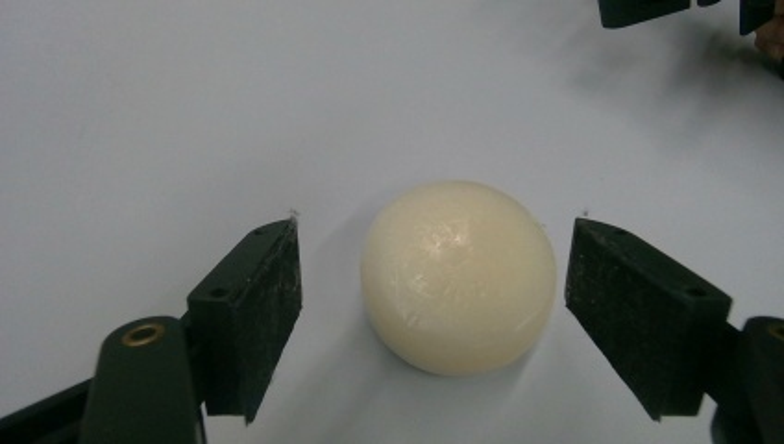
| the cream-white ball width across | 2.4 inches |
